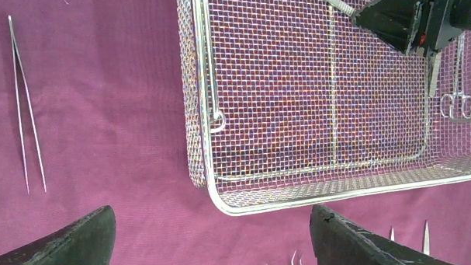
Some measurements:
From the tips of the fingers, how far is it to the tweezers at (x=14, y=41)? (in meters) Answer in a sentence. The Euclidean distance from the gripper fingertips to the tweezers at (x=14, y=41) is 0.21 m.
